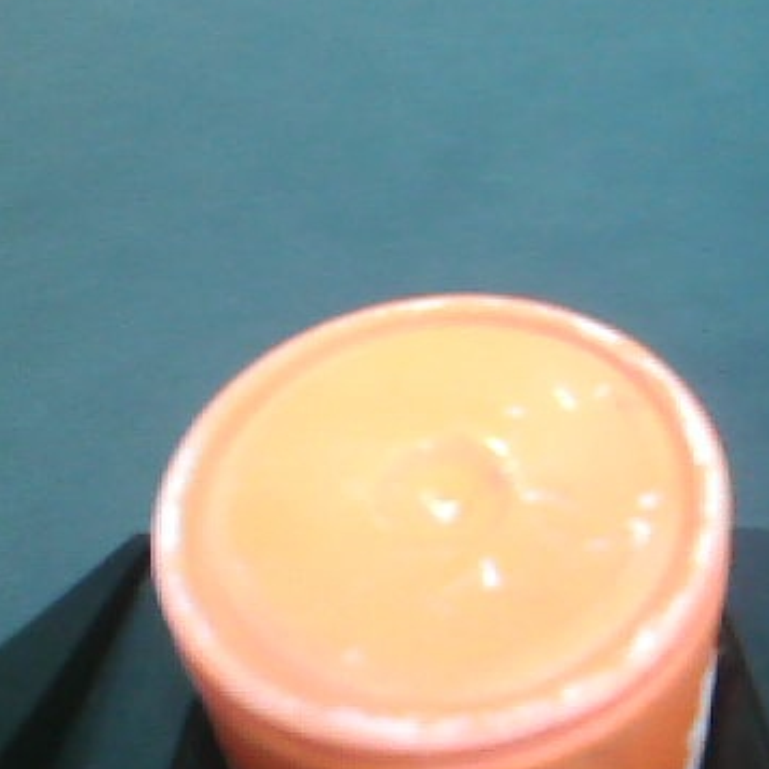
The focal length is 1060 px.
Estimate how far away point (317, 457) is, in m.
0.097
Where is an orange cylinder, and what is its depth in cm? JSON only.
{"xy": [442, 505], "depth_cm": 9.1}
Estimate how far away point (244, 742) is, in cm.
8.4
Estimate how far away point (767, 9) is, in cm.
74.8
